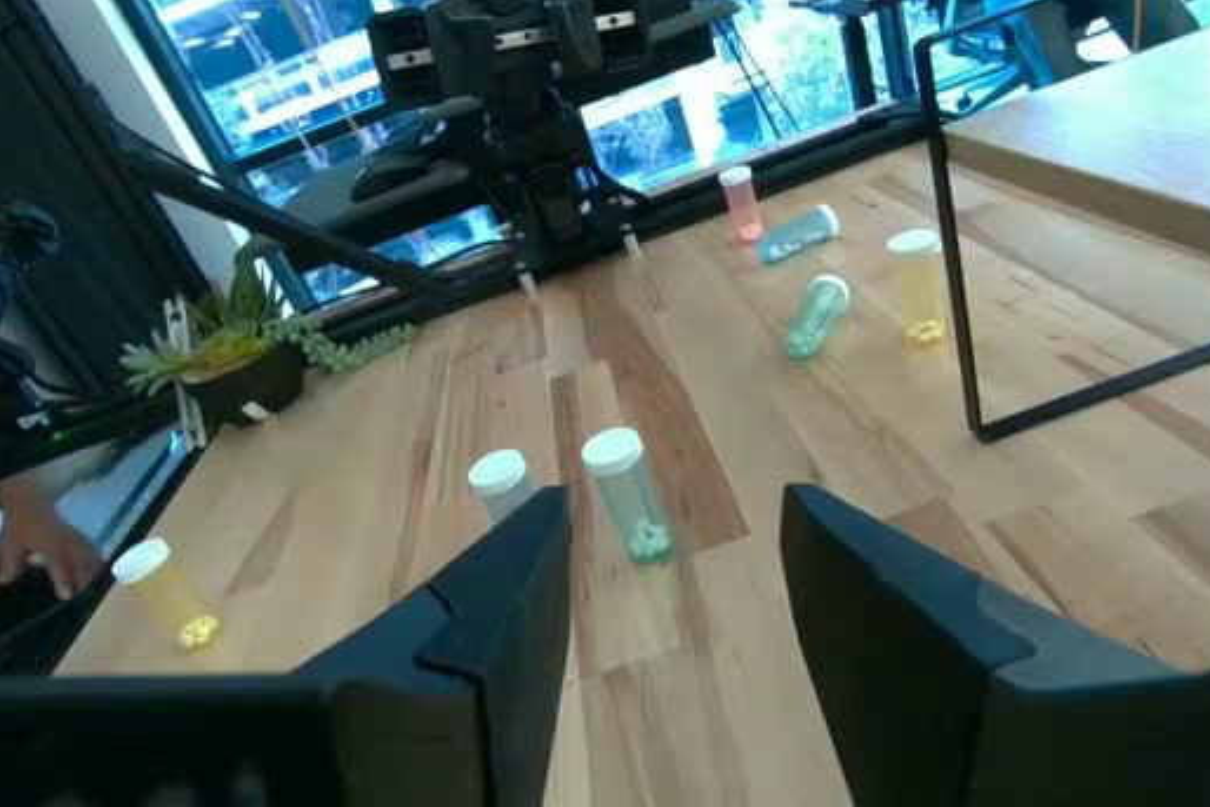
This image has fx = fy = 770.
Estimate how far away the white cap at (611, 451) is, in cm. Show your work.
Actual span ≈ 2.6 cm
Edge pixels: (583, 461), (639, 442)
Span in the image = √((639 - 583)² + (461 - 442)²) = 59 px
Depth = focal length × actual span / span in the image = 770 × 2.6 / 59 = 33.9 cm
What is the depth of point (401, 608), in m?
0.07
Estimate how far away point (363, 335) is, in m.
0.75
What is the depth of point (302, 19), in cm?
319.6
